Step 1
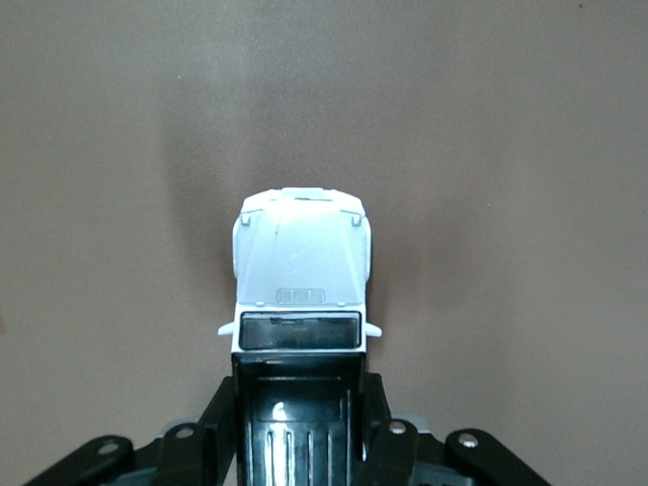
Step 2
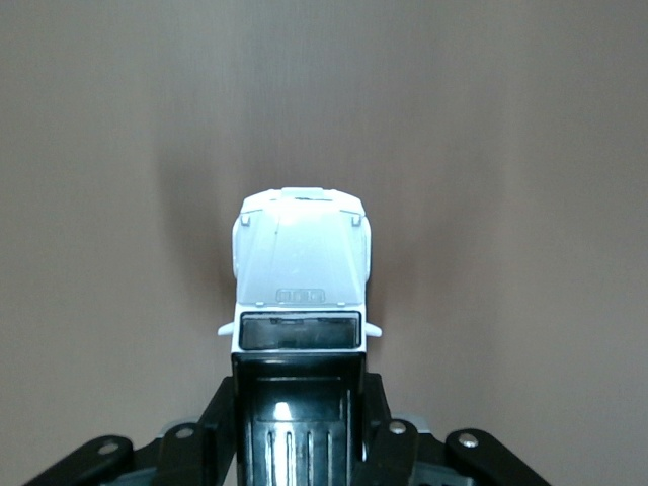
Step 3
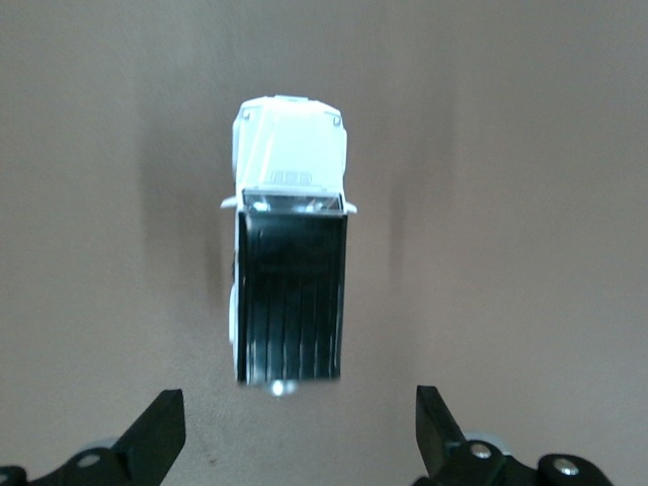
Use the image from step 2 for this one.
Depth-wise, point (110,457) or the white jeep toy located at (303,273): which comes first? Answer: Point (110,457)
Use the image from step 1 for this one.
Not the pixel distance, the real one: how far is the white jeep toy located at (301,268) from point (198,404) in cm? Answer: Roughly 8.7cm
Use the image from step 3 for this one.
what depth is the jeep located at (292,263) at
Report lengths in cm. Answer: Roughly 14.1cm
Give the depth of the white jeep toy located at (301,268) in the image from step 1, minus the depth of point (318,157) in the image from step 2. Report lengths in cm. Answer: -2.5cm
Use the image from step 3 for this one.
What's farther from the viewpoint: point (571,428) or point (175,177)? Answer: Point (571,428)
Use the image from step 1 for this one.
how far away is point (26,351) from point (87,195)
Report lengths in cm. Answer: Roughly 7.4cm
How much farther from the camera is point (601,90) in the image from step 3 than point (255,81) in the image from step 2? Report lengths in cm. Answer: 7.0cm
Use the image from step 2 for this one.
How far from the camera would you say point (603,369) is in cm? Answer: Roughly 18.6cm
